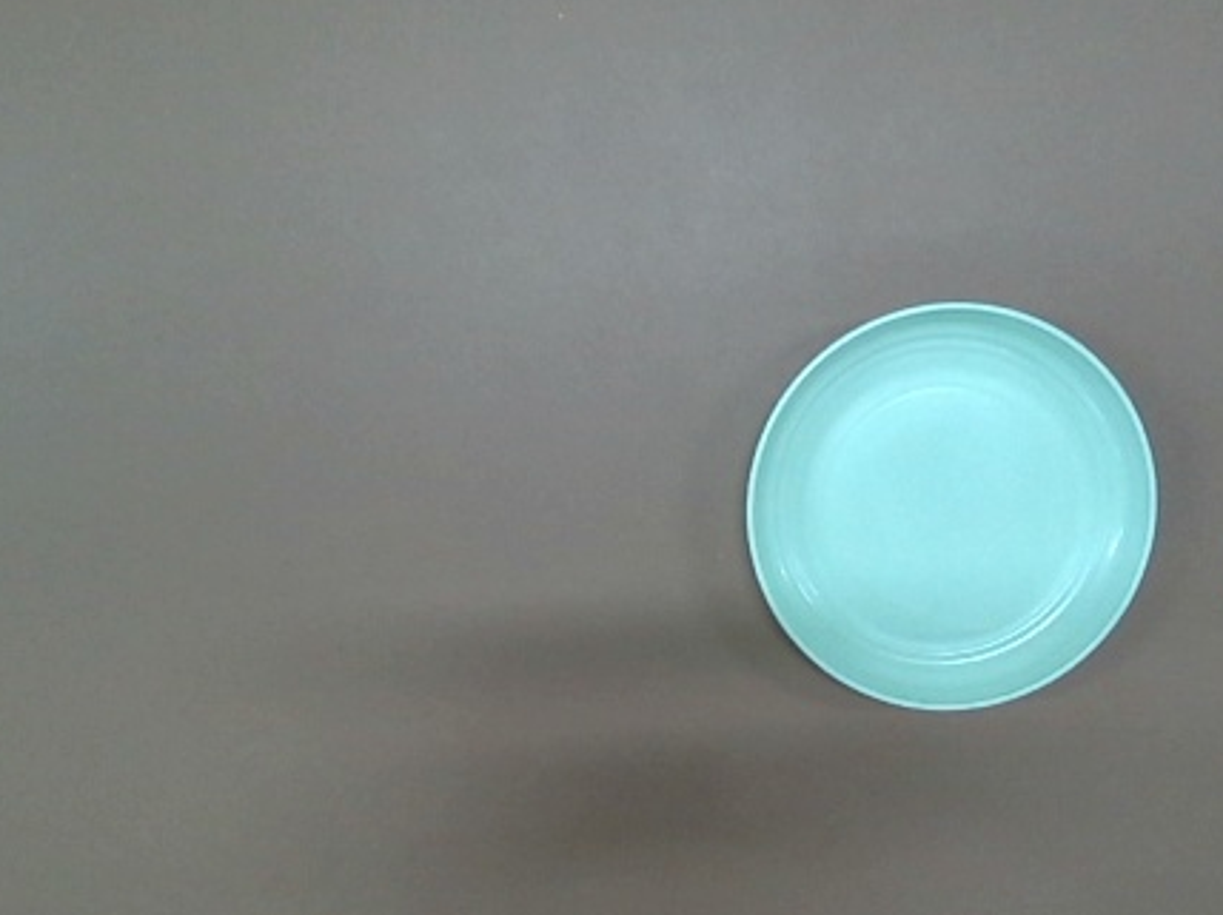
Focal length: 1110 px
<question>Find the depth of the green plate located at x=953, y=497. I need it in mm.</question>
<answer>It's about 550 mm away.</answer>
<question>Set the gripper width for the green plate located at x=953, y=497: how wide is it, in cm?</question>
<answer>Around 19.7 cm across.</answer>
